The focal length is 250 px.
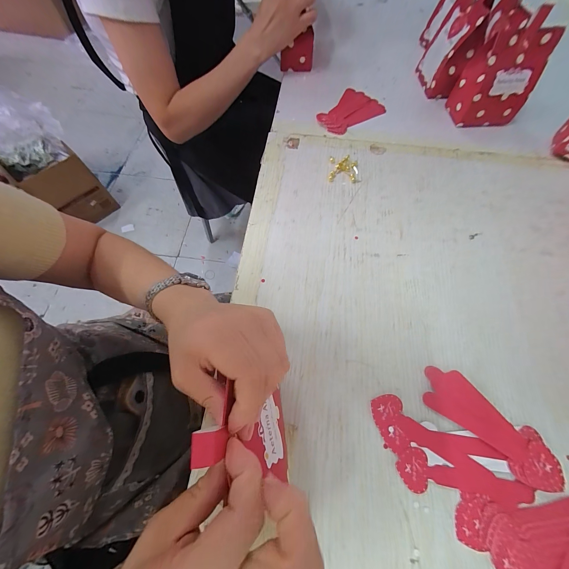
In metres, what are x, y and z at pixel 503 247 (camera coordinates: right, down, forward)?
(0.295, -0.050, 0.341)

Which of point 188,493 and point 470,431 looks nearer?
point 188,493

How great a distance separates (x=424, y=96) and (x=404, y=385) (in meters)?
0.517

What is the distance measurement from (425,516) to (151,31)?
72.8cm

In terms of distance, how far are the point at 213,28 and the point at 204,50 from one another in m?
0.081

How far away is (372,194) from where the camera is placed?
0.379 metres

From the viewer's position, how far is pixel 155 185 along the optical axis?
132.2cm

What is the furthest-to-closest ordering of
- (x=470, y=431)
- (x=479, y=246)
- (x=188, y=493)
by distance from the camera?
(x=479, y=246)
(x=470, y=431)
(x=188, y=493)

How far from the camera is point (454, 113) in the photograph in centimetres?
43.4

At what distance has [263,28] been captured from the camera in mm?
407

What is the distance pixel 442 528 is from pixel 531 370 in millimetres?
188

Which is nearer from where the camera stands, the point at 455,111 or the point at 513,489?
the point at 513,489

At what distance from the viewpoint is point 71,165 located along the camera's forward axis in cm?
106.6

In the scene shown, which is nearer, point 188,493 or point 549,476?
point 188,493

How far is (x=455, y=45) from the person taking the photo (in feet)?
1.327

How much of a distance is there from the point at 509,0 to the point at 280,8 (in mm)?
354

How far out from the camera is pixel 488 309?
0.309 m

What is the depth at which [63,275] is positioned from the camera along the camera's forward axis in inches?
11.70

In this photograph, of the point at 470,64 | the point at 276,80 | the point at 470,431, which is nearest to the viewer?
the point at 470,431

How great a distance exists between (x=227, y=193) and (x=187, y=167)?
0.406ft

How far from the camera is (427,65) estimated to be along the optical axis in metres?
0.468

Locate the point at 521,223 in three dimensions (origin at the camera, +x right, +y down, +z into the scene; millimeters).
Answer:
(333, -85, 355)

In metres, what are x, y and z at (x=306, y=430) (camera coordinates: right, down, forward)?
(0.022, 0.145, 0.252)
